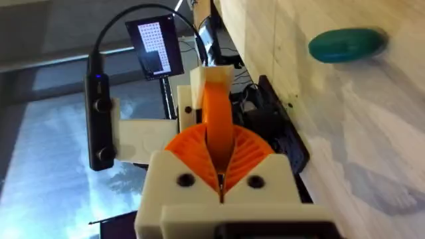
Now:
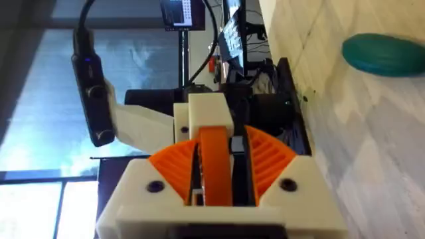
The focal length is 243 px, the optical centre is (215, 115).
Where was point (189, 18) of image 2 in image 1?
[167, 65]
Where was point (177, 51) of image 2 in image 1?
[161, 98]
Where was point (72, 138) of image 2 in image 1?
[66, 206]
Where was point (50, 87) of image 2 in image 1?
[38, 158]
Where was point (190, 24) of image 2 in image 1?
[169, 70]
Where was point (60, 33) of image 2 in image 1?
[43, 103]
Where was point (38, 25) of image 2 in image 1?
[19, 101]
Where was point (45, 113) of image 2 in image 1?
[35, 186]
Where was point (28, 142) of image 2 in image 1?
[20, 221]
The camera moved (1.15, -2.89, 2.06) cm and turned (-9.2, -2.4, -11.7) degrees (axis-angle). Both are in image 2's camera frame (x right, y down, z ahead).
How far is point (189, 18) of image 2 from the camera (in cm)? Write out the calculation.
Same point in image 1: (167, 65)
Lens distortion: small
Without the rotation = (167, 65) rotated by (9.2, 2.4, 11.7) degrees = (191, 15)
Disparity in y = 15 - 18 = -3 px, too small to triangulate
Depth ~ 152.9 cm
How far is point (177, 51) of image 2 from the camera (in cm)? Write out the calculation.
Same point in image 1: (161, 98)
Lens distortion: small
Without the rotation = (161, 98) rotated by (9.2, 2.4, 11.7) degrees = (179, 49)
Disparity in x = 179 - 177 = 2 px, too small to triangulate
Depth ~ 231.6 cm
